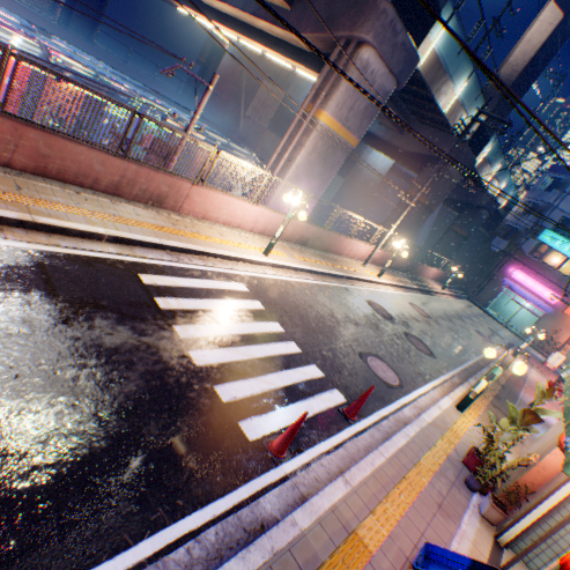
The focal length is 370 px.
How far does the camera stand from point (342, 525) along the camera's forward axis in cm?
500

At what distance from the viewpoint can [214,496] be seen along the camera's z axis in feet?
14.8

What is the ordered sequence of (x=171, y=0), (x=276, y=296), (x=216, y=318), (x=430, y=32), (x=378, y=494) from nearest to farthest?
(x=378, y=494)
(x=216, y=318)
(x=276, y=296)
(x=430, y=32)
(x=171, y=0)

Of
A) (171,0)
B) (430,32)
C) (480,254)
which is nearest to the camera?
(430,32)

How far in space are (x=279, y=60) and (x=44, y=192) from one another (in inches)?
588

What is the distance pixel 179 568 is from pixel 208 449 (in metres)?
1.45

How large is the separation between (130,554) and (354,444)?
14.4 ft

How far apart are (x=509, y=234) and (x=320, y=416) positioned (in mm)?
41318

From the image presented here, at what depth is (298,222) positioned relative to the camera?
15.2 meters

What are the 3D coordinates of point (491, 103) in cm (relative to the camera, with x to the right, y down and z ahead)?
(1333, -1175, 2365)

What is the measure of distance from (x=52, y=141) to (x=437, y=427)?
10860 millimetres

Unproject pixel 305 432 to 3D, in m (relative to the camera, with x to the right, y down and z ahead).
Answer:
(0.35, 2.52, 6.46)

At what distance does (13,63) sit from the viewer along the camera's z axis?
2363cm

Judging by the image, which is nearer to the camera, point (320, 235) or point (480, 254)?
point (320, 235)

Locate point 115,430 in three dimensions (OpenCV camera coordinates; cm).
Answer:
(-203, 173, 446)

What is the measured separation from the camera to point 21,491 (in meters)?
3.44

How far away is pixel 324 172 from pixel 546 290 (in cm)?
3136

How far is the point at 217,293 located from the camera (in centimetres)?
881

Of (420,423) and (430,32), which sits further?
(430,32)

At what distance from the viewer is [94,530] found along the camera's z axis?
3534 millimetres

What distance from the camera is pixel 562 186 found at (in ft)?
118

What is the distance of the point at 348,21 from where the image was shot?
1344cm
